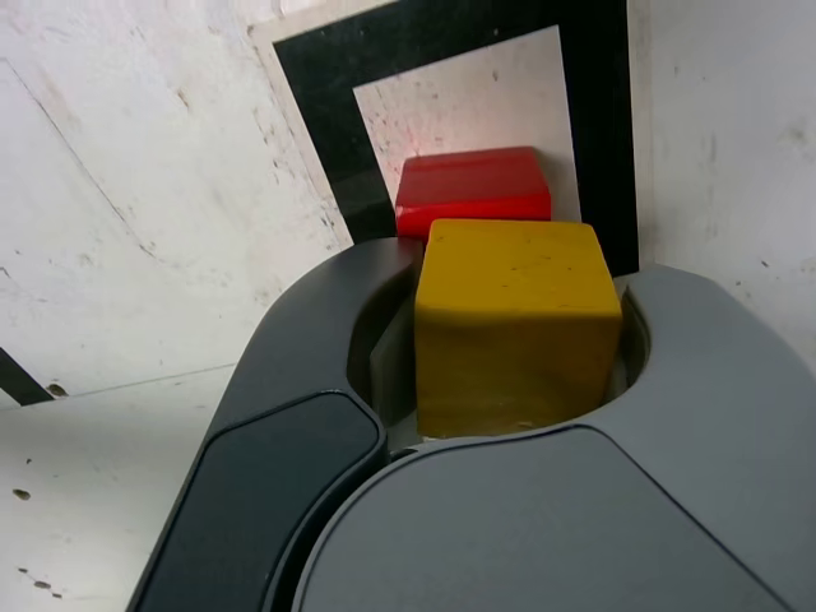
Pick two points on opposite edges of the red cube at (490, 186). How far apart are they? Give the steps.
Real size ≈ 4.1 cm
Edges: (395, 202), (545, 177)
Apparent size = sqrt((545 - 395)^2 + (202 - 177)^2) = 152 px
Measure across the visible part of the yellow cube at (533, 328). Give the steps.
Real size ≈ 3.9 cm
Edges: (415, 328), (620, 328)
Apparent size = 620 - 415 = 205 px
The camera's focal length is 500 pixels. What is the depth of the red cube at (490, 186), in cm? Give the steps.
Depth = focal length * real size / apparent size = 500 * 4.1 / 152 = 13.5 cm
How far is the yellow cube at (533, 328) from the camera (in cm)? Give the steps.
Depth = focal length * real size / apparent size = 500 * 3.9 / 205 = 9.5 cm
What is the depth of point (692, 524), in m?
0.053
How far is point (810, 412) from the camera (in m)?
0.064
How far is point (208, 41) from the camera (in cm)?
14.3
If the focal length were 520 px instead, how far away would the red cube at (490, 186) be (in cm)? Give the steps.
Depth = focal length * real size / apparent size = 520 * 4.1 / 152 = 14.0 cm
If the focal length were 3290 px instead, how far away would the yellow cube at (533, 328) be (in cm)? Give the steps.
Depth = focal length * real size / apparent size = 3290 * 3.9 / 205 = 62.6 cm
